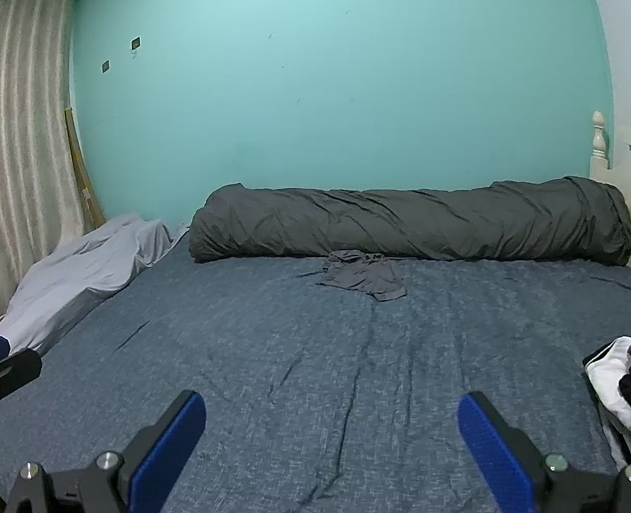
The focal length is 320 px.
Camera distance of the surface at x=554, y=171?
about 104.3 cm
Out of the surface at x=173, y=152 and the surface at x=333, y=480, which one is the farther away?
the surface at x=173, y=152
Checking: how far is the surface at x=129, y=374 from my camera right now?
about 66.8 cm
